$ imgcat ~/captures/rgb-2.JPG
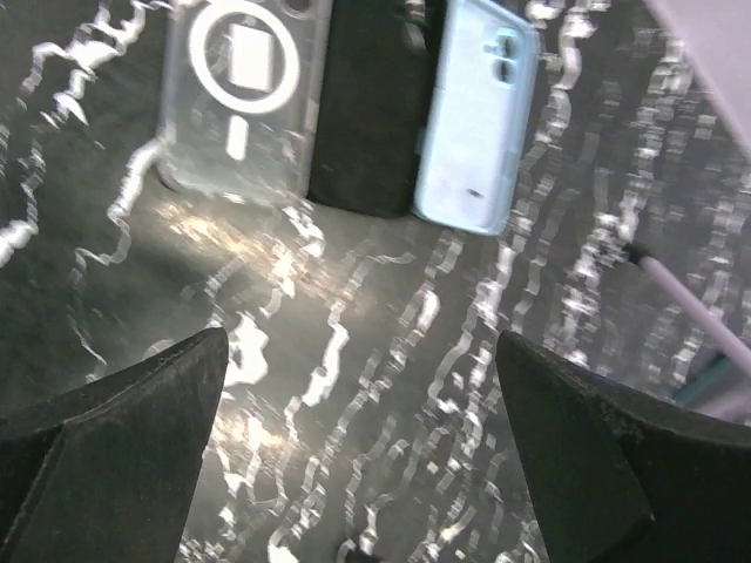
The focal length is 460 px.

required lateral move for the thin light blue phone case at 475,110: Right
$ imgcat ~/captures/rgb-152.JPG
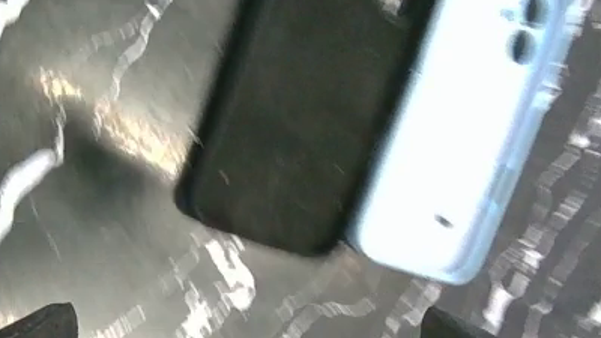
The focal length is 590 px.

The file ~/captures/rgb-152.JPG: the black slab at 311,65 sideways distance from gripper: 2.4 cm to the right
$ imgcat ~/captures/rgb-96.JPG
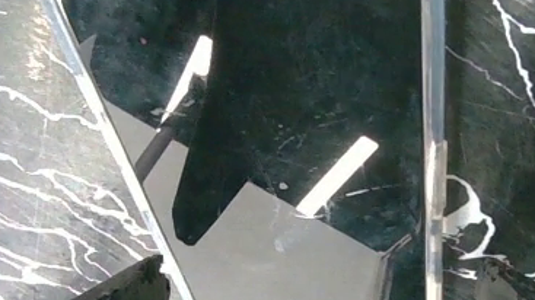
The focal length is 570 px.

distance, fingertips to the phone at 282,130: 4.1 cm
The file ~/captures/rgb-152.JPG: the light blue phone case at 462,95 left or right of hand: Right
